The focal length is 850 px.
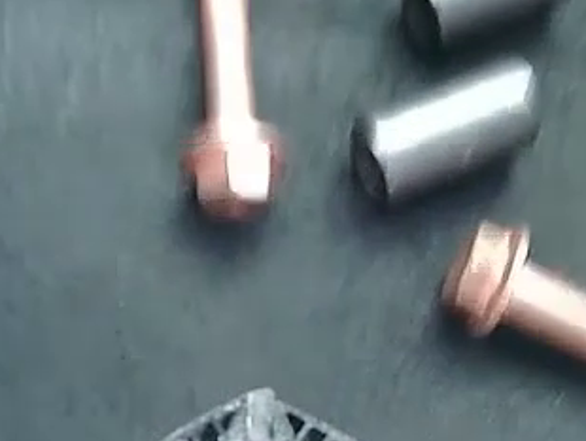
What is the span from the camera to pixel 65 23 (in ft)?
0.584

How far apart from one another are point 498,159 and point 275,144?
0.046m

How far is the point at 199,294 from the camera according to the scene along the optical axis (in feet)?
0.528

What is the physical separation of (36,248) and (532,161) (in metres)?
0.099

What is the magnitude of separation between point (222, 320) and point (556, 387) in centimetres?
6.5

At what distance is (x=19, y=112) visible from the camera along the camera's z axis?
6.73 inches

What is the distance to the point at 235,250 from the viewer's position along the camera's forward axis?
0.539 feet

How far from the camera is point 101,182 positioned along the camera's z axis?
167mm

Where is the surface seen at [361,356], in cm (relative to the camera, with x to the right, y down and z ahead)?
(1.3, 2.6, 15.9)

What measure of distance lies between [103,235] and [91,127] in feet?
0.072

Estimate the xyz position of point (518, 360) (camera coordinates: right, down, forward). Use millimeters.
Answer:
(43, 27, 160)

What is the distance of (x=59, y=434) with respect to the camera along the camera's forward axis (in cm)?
15.2

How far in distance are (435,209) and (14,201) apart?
0.080 meters

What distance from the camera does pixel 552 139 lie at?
17.7 centimetres

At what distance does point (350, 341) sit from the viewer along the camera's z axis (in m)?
0.160

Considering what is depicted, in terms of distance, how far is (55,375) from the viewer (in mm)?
155

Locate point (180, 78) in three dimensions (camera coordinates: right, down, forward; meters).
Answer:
(-0.022, -0.028, 0.176)

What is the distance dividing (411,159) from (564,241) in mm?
38
